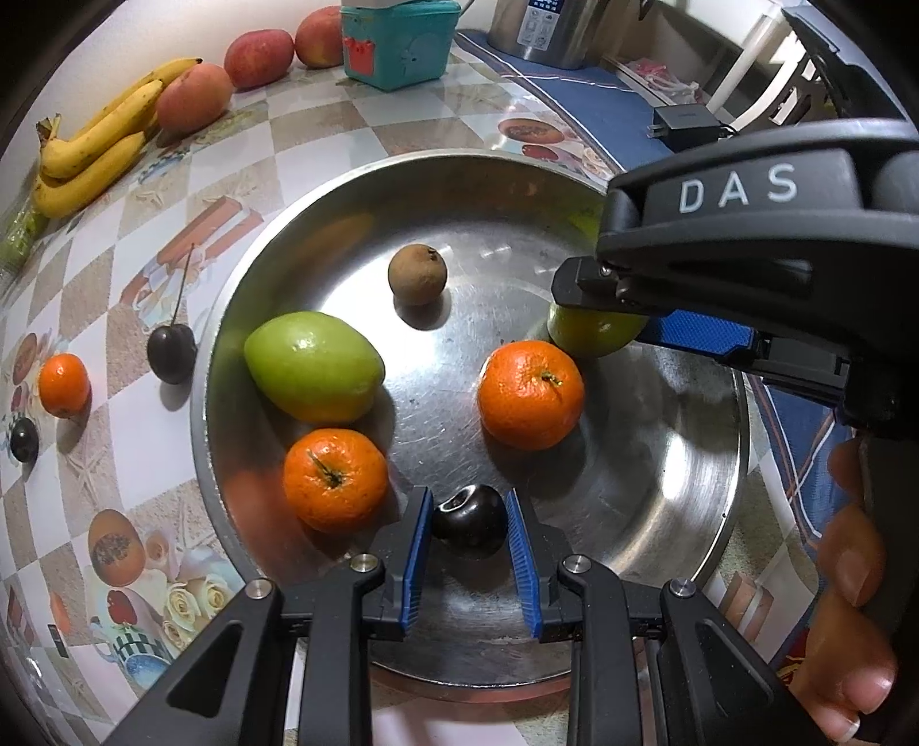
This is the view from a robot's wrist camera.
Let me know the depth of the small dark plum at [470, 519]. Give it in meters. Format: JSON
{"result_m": 0.111}
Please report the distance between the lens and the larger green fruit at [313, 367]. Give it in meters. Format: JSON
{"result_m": 0.106}
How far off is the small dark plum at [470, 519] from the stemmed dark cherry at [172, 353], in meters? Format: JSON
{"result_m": 0.139}
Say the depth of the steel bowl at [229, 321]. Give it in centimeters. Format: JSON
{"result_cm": 10.8}
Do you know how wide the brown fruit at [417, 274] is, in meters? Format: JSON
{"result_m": 0.024}
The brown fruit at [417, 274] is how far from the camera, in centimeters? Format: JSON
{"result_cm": 13.3}
